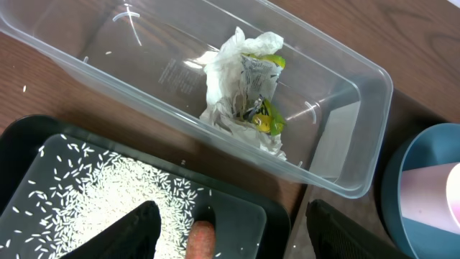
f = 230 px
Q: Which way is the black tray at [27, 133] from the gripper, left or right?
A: Left.
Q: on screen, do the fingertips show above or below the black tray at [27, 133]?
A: Below.
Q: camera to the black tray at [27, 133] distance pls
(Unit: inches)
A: Roughly 8.3 in.
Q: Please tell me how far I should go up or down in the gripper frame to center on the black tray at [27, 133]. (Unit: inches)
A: Down: 0.9 in.
